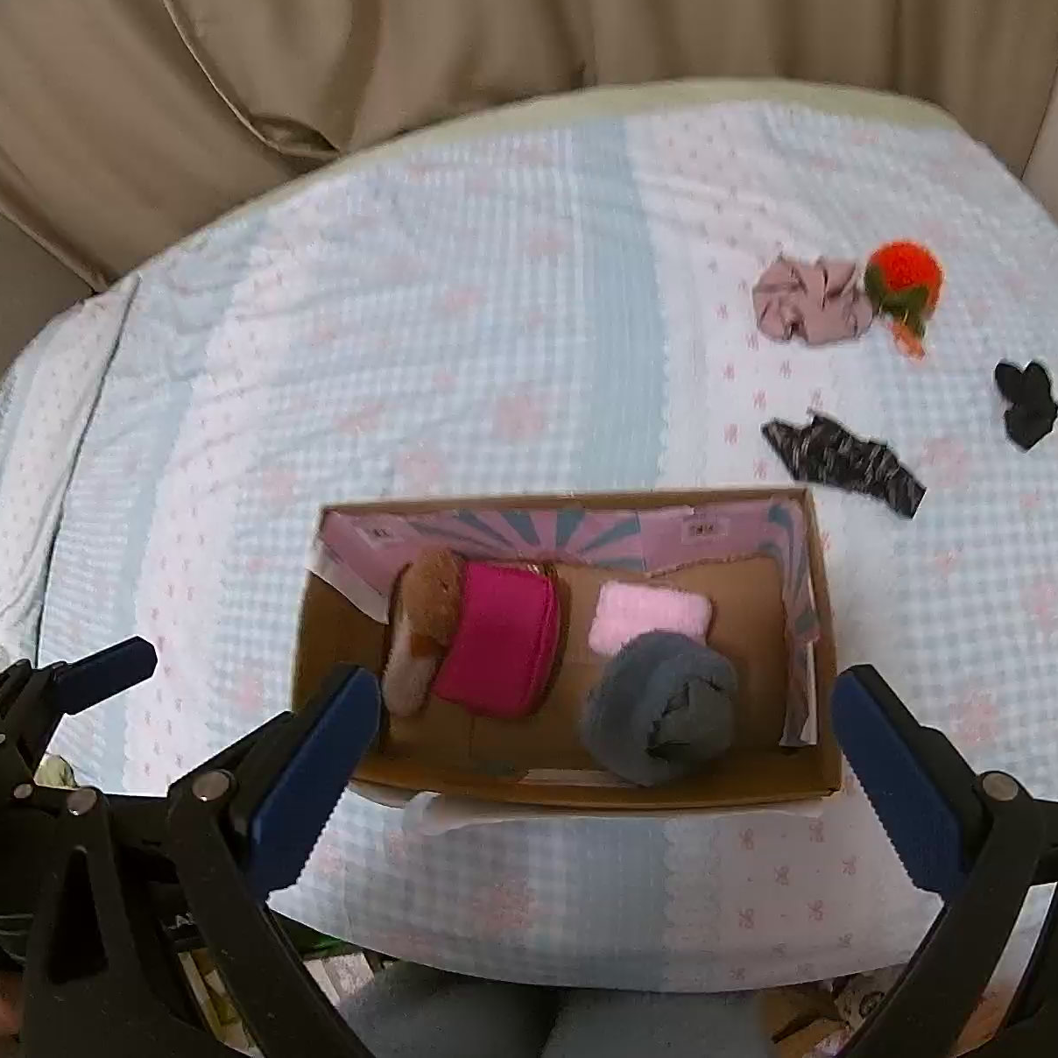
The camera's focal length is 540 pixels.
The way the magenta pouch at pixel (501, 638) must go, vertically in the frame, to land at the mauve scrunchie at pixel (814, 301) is up.
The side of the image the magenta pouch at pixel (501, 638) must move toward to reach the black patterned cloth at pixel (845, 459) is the right.
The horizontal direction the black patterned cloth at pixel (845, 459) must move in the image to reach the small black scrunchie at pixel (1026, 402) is right.
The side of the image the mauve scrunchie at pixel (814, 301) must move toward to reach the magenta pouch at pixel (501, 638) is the left.
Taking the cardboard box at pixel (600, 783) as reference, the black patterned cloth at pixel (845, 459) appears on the right side in the photo.
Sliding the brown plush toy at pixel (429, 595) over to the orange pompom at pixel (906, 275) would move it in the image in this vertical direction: up.
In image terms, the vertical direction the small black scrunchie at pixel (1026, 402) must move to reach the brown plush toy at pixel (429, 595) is down.
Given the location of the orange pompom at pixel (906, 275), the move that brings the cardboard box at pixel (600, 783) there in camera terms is 26.4 centimetres right, 35.3 centimetres up and 10.9 centimetres forward.
